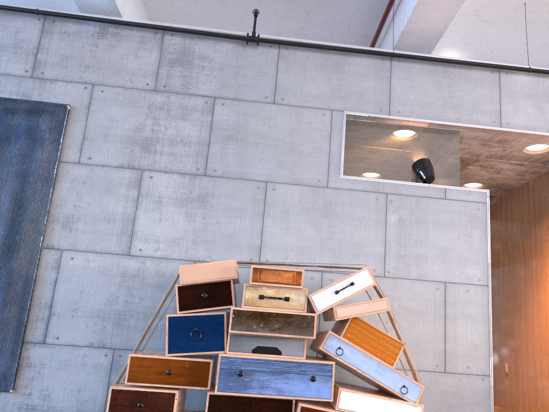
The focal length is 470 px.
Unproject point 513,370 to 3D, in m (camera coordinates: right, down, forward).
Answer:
(2.48, 1.75, 5.37)

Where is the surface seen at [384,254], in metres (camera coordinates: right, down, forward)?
(0.72, 0.31, 3.83)

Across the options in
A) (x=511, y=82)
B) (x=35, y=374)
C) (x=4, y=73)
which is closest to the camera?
(x=35, y=374)

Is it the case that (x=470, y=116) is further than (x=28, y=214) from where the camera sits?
Yes

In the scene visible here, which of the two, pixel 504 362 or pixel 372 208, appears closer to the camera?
pixel 372 208

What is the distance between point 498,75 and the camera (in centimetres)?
429

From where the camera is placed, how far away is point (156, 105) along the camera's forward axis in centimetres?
395

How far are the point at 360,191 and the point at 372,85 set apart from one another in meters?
0.97

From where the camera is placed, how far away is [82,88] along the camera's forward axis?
3928 millimetres

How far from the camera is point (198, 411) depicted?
3.16m

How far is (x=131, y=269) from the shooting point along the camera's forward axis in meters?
3.64

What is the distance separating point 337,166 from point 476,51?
2.46 metres

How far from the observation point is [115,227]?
3696mm

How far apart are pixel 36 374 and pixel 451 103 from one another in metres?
3.95

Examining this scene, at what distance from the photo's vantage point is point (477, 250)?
390cm

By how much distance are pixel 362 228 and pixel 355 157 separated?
660 millimetres

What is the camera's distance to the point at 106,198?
12.3 feet

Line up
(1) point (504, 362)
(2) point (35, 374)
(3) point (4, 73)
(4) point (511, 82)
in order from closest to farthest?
(2) point (35, 374)
(3) point (4, 73)
(4) point (511, 82)
(1) point (504, 362)

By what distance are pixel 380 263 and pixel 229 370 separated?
5.11ft

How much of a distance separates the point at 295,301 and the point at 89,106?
7.94 ft

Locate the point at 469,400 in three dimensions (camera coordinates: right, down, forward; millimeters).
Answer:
(1342, 1408, 3633)

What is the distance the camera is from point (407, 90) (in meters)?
4.18

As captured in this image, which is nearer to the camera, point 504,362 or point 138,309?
point 138,309
